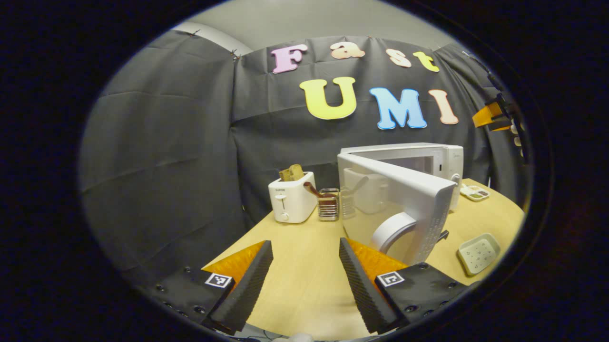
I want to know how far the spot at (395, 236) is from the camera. about 11.4 centimetres
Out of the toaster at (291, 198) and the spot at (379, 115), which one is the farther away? the spot at (379, 115)
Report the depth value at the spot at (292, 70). about 84.7 centimetres
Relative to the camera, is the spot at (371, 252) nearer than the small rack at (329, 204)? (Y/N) Y
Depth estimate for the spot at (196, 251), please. about 57.2 centimetres
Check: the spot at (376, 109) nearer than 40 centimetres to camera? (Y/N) N
